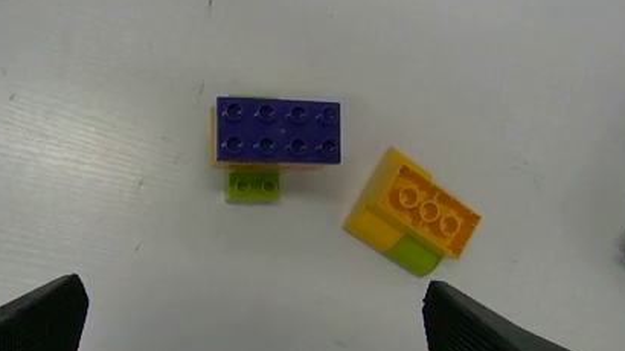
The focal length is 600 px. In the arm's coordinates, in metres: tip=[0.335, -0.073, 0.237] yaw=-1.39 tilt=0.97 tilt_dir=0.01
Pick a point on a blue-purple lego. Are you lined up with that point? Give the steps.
Blue-purple lego: at (278, 130)
Where the gripper would land, going straight down: (183, 269)
Offset right in the image ≈ 0.037 m
Offset up in the image ≈ 0.069 m
Image right, in the arm's axes = (cos(yaw), sin(yaw)) = (cos(-1.39), sin(-1.39)) = (0.180, -0.984)
Image up, in the arm's axes = (-sin(yaw), cos(yaw)) = (0.984, 0.180)
Move = offset right · image right + offset up · image up = 0.037 · (0.180, -0.984) + 0.069 · (0.984, 0.180) = (0.075, -0.024) m
Goal = tip + move = (0.335, -0.073) + (0.075, -0.024) = (0.410, -0.097) m
Distance to move = √(0.075² + (-0.024)²) = 0.079 m
Lined up (within 0.02 m)? 0.079 ≥ 0.02, so no
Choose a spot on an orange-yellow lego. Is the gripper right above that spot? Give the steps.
Orange-yellow lego: at (412, 209)
Where the gripper would land, going straight down: (183, 269)
Offset right in the image ≈ 0.135 m
Offset up in the image ≈ 0.037 m
Image right, in the arm's axes = (cos(yaw), sin(yaw)) = (cos(-1.39), sin(-1.39)) = (0.180, -0.984)
Image up, in the arm's axes = (-sin(yaw), cos(yaw)) = (0.984, 0.180)
Move = offset right · image right + offset up · image up = 0.135 · (0.180, -0.984) + 0.037 · (0.984, 0.180) = (0.061, -0.126) m
Goal = tip + move = (0.335, -0.073) + (0.061, -0.126) = (0.396, -0.199) m
Distance to move = √(0.061² + (-0.126)²) = 0.140 m
Lined up (within 0.02 m)? 0.140 ≥ 0.02, so no
